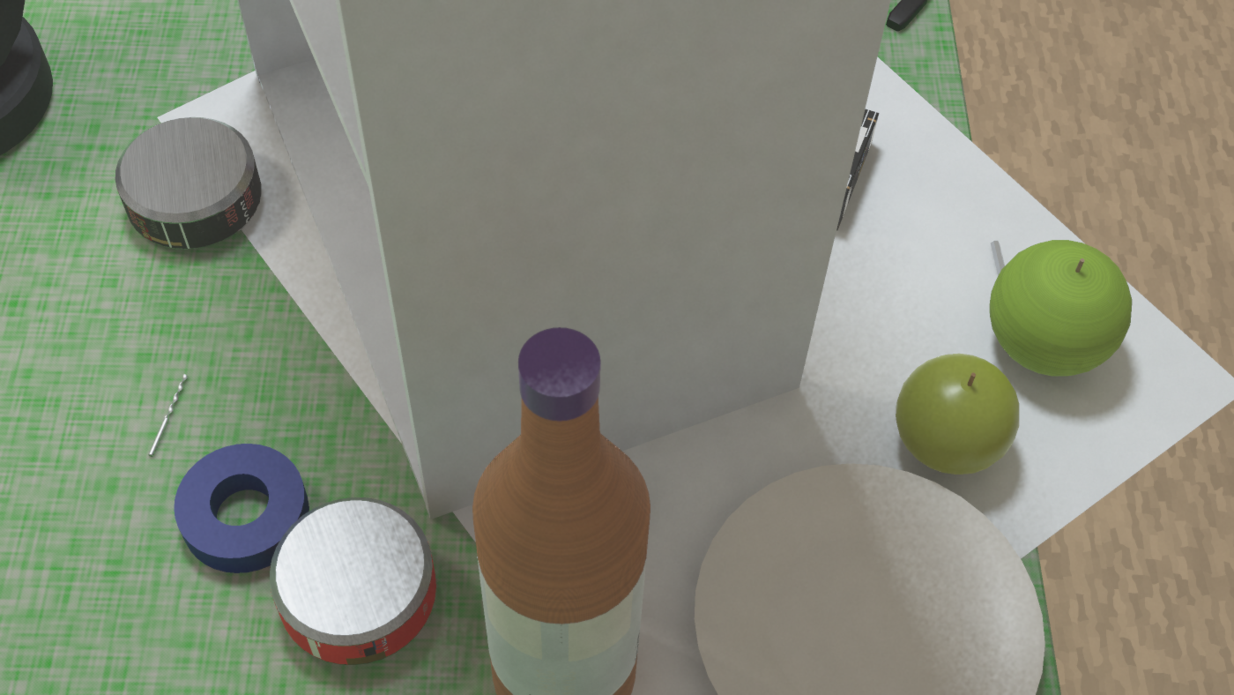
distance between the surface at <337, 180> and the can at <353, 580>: 29.4 cm
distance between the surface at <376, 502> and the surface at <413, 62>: 32.4 cm
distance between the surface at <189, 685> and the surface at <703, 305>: 33.4 cm
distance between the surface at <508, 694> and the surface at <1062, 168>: 163.0 cm
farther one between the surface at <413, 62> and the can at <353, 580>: the can at <353, 580>
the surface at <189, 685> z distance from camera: 79.3 cm
